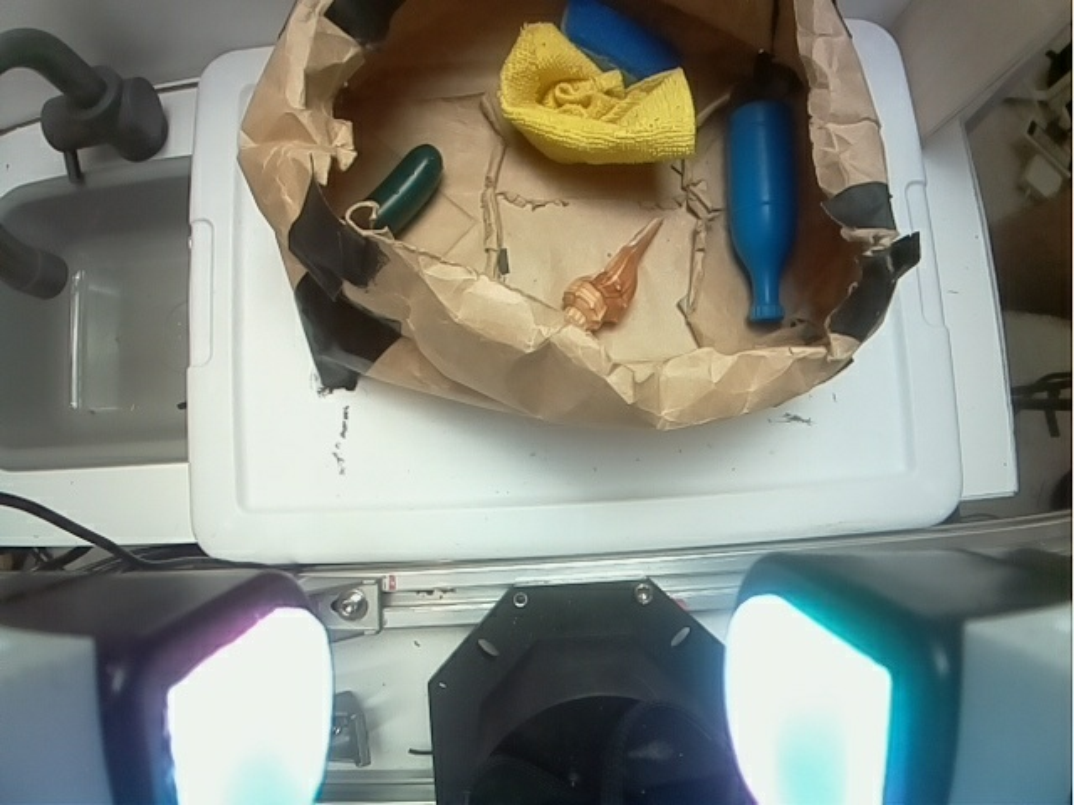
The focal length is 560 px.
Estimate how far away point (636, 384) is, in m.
0.178
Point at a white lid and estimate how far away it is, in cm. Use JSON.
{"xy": [573, 480], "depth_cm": 28.5}
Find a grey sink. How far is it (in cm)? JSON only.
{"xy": [83, 319], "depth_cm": 31.5}
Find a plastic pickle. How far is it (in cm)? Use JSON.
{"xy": [403, 186], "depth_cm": 28.0}
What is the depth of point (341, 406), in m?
0.294
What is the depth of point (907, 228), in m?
0.288
